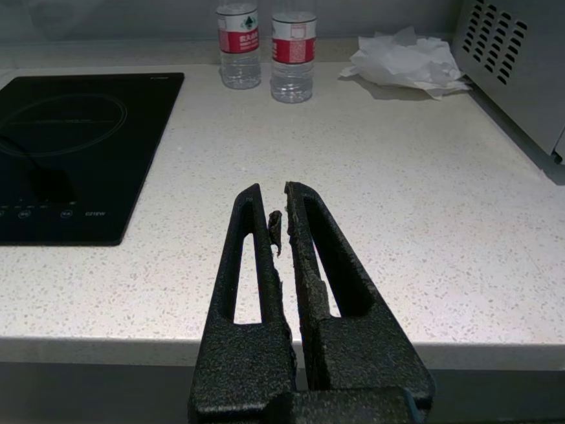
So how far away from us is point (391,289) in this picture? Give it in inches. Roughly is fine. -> around 14 in
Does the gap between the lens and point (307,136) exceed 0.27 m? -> yes
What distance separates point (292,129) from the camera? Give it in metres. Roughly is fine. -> around 0.55 m
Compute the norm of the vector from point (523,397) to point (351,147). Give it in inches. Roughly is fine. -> around 12 in
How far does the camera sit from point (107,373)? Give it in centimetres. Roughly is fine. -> around 33 cm
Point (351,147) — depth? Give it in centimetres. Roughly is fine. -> around 52 cm
